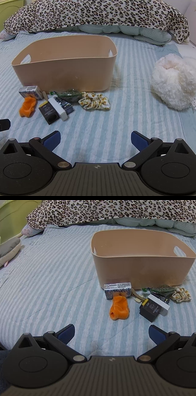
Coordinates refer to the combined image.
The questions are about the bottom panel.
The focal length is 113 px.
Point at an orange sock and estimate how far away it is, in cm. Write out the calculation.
Pixel: (119, 308)
Edge pixels: (119, 296), (119, 318)
Apparent size = 318 − 296 = 22 px
Actual size ≈ 5.4 cm
Depth = focal length × actual size ÷ apparent size = 113 × 5.4 ÷ 22 = 27.7 cm
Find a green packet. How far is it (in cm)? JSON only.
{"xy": [162, 289], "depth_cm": 27.0}
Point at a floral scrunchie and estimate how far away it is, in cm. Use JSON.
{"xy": [180, 294], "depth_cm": 28.3}
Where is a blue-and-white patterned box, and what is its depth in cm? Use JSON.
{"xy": [117, 290], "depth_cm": 26.5}
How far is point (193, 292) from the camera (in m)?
0.309
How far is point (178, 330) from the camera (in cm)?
23.9
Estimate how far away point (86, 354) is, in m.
0.216
